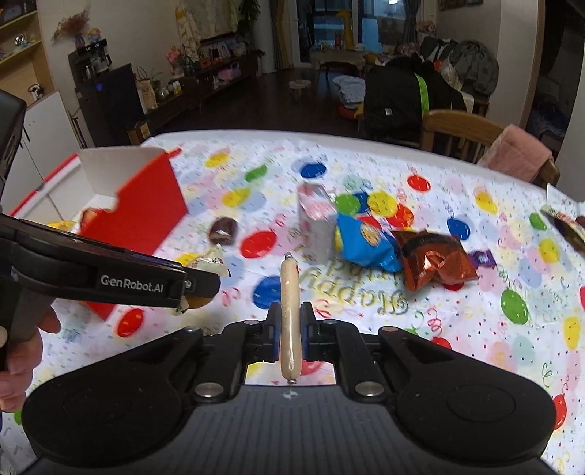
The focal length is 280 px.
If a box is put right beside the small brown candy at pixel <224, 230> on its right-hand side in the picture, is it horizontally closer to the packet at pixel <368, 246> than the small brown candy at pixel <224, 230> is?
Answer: yes
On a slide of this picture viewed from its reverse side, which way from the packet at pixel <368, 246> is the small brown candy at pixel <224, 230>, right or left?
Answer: right
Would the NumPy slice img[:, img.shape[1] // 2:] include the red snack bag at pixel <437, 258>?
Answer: yes
